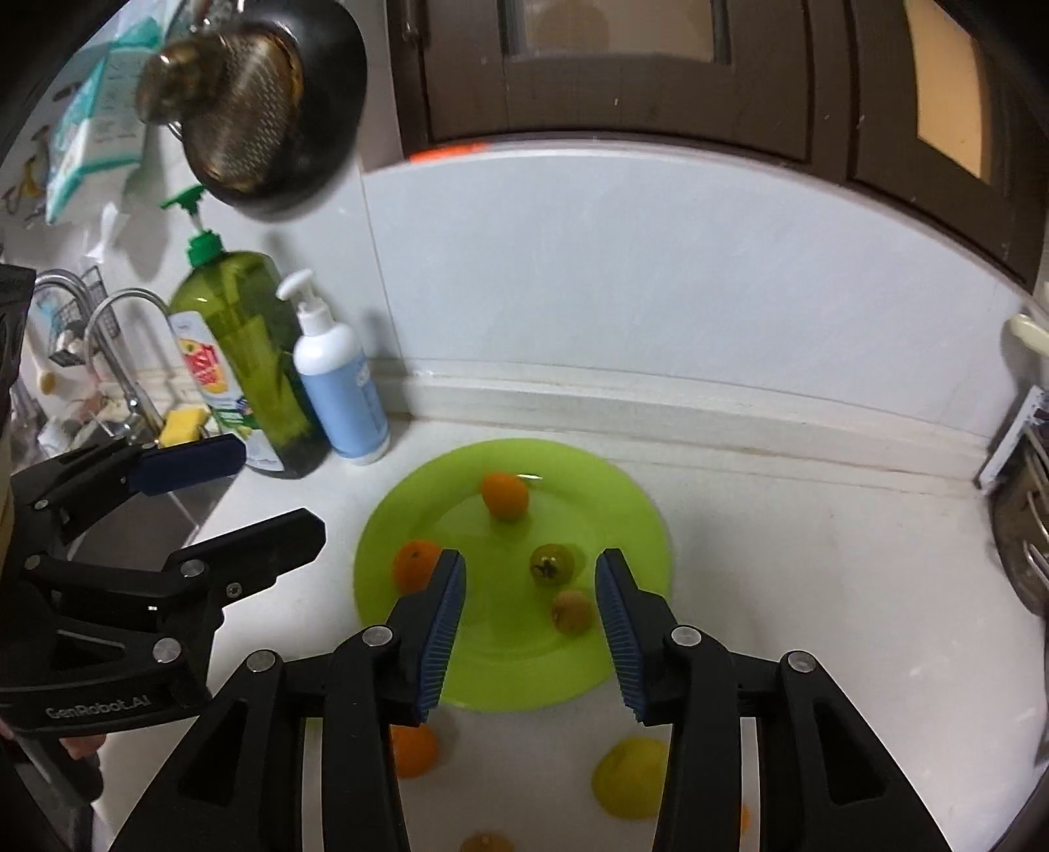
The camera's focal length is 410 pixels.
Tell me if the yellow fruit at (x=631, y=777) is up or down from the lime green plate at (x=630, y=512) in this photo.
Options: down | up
down
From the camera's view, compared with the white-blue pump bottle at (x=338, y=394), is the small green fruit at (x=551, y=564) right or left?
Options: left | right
right
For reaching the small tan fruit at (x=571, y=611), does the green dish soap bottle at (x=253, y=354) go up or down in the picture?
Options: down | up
down
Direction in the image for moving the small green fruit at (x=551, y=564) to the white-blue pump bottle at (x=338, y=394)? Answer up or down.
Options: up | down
up
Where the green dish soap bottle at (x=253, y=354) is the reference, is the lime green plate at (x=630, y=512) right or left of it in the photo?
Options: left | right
right
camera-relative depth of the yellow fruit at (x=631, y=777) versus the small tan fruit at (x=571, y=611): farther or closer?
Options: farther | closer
closer
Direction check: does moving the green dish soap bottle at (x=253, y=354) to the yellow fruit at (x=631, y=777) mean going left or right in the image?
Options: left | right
right
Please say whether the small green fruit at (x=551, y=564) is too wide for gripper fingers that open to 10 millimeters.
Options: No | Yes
Yes
